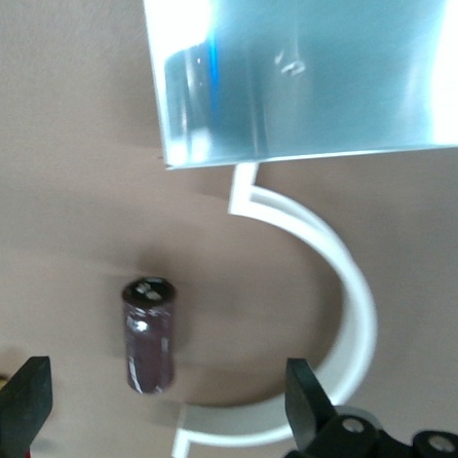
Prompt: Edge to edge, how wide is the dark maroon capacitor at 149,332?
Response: 2.6 cm

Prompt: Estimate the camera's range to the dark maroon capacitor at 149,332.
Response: 21.5 cm

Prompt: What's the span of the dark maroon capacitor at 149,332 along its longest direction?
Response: 6.7 cm

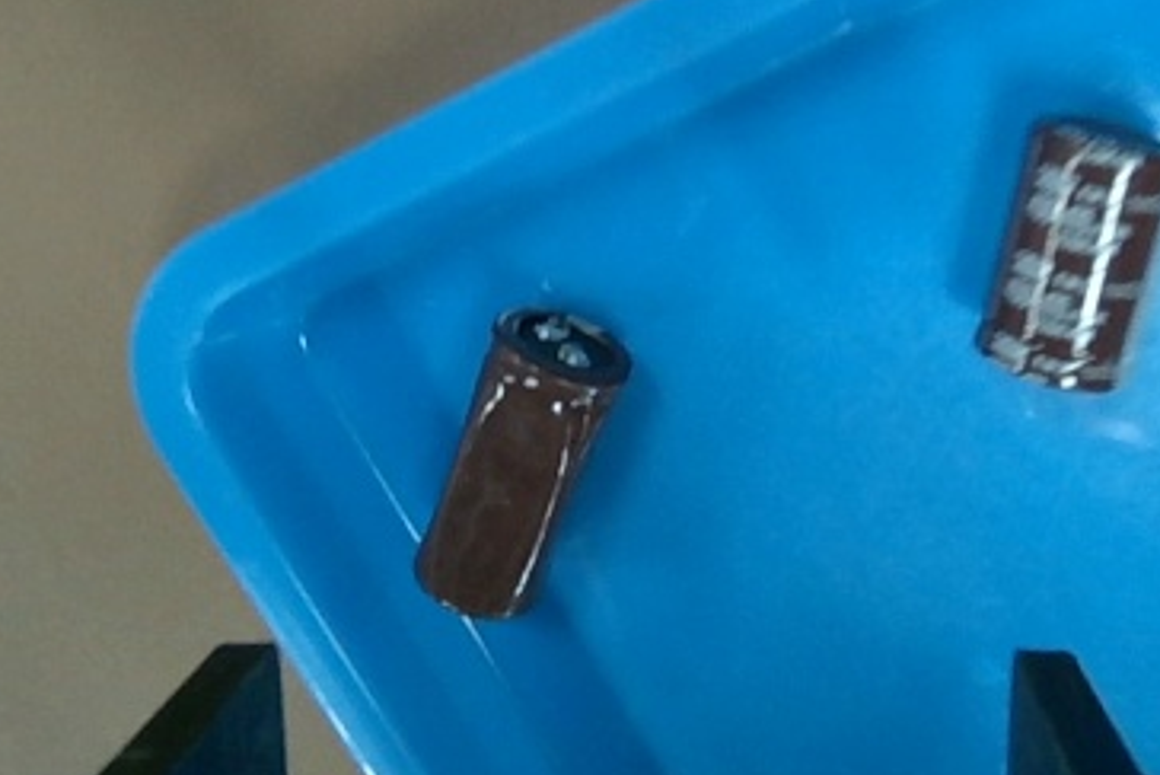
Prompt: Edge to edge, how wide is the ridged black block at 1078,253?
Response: 2.6 cm

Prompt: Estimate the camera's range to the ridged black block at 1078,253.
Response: 21.9 cm

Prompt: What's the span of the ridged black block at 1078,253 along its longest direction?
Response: 4.8 cm

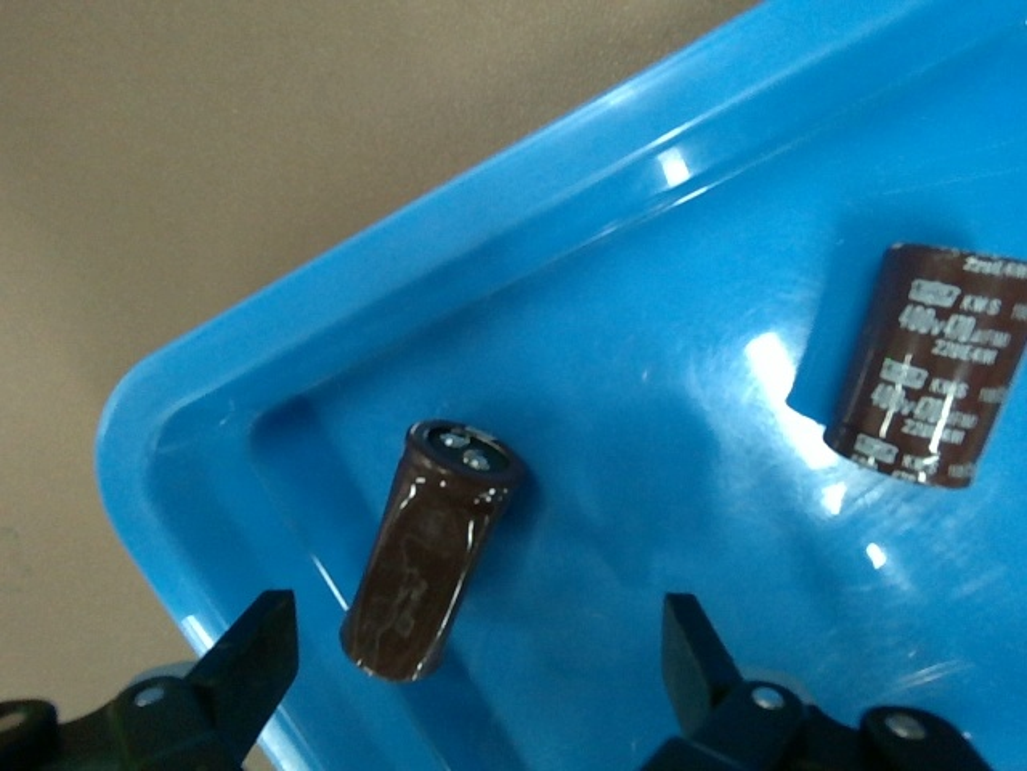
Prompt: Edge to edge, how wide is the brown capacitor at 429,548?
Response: 2.3 cm

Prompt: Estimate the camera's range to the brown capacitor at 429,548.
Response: 14.3 cm

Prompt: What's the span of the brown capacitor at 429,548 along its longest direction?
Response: 6.5 cm

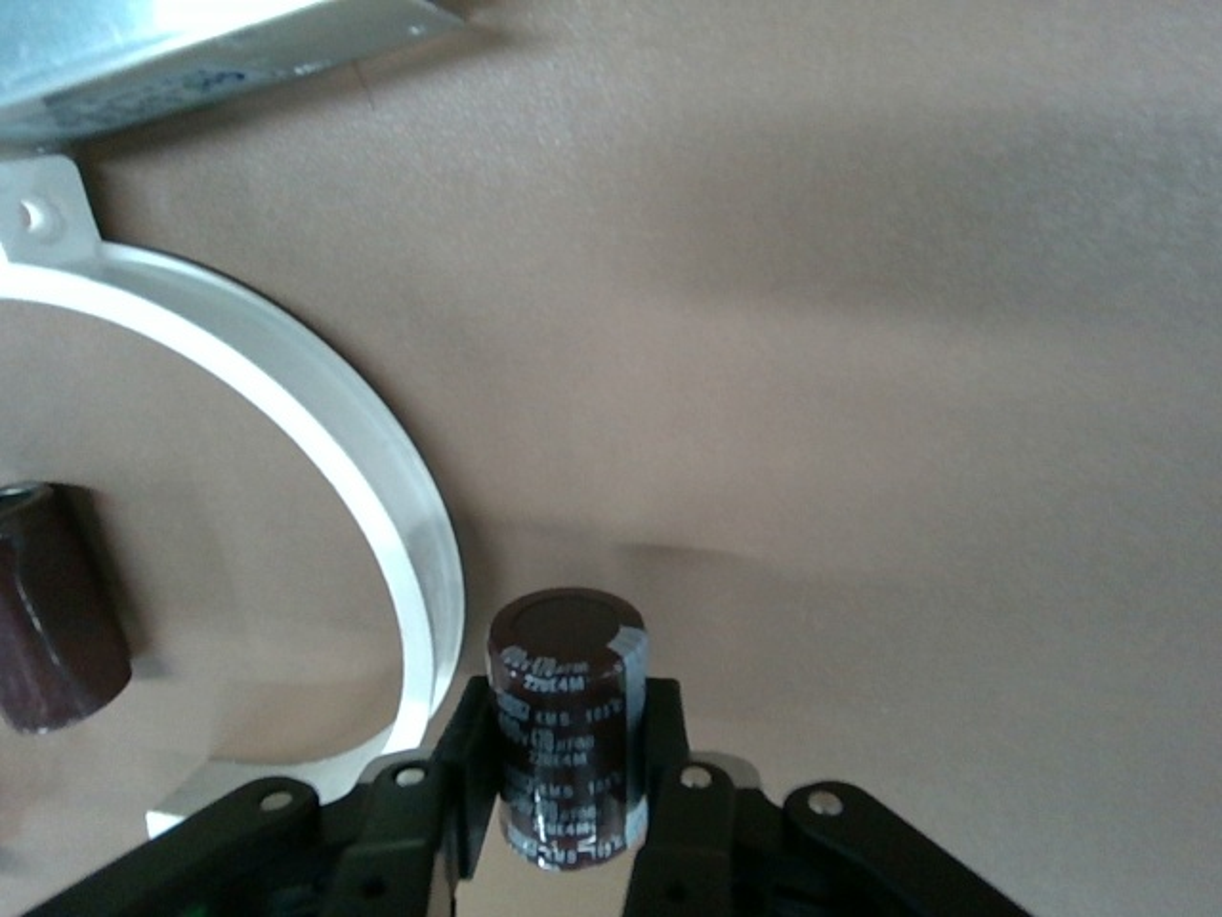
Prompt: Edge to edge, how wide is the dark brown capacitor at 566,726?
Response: 2.5 cm

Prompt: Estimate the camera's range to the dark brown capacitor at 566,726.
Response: 12.8 cm

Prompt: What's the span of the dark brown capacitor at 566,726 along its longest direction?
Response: 5.2 cm

